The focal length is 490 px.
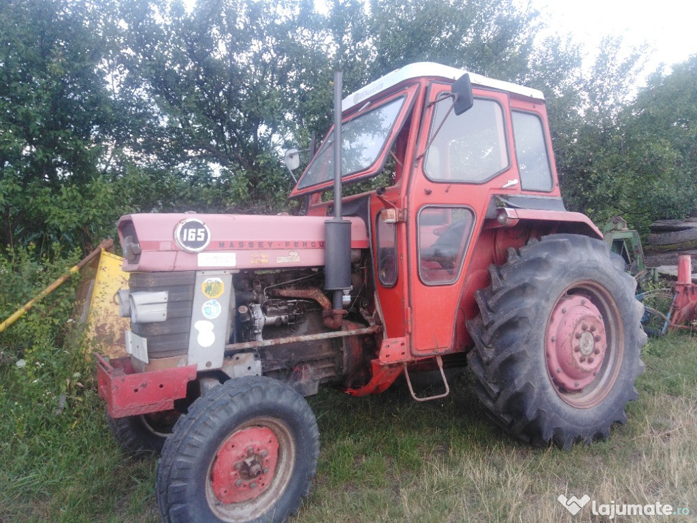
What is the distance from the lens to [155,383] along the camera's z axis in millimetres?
2316

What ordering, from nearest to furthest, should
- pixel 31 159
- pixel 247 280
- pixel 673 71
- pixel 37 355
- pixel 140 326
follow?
1. pixel 140 326
2. pixel 247 280
3. pixel 37 355
4. pixel 31 159
5. pixel 673 71

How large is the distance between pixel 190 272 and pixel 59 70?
158 inches

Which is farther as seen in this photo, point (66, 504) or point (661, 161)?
point (661, 161)

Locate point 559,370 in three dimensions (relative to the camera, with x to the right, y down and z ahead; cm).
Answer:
(133, 69, 310)

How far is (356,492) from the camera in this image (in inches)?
106

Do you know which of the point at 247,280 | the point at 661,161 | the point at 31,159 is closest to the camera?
the point at 247,280

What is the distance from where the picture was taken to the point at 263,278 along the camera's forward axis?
115 inches

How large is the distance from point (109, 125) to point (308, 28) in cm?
314

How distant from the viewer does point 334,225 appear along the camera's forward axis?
2738 millimetres

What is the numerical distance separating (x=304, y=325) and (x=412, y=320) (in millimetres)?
676

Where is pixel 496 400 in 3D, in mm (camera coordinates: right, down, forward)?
(878, 821, 2922)

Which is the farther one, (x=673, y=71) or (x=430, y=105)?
(x=673, y=71)

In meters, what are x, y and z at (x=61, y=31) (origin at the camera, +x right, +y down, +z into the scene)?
(-3.16, -2.53, 5.43)

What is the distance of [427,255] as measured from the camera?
297cm

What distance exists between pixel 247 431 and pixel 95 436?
147 cm

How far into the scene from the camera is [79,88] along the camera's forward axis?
221 inches

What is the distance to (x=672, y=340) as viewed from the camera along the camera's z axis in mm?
5211

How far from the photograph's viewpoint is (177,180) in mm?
6273

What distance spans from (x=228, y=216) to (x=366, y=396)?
6.76 ft

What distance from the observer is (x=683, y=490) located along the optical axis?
249 centimetres

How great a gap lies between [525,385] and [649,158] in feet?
22.5

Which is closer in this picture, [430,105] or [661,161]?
[430,105]
